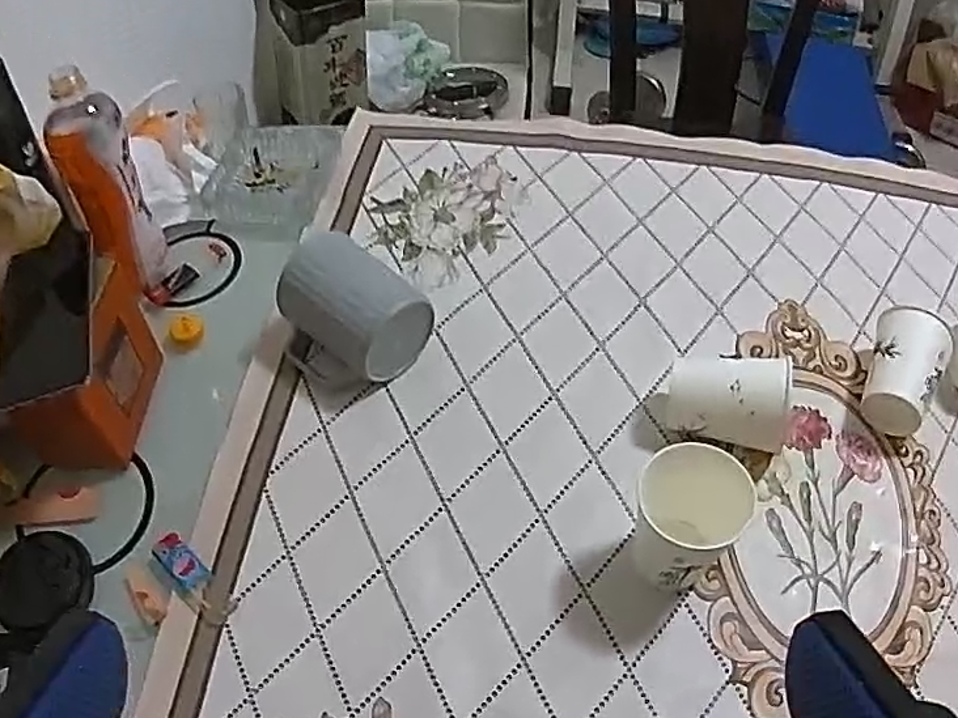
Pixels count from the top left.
Query: So the gripper opens to 3 in. Is the grey mug too wide for it? (Y/N)
Result: Y
Query: So in this shot, is the grey mug right or left of the orange box seen at x=80, y=359?
Result: right
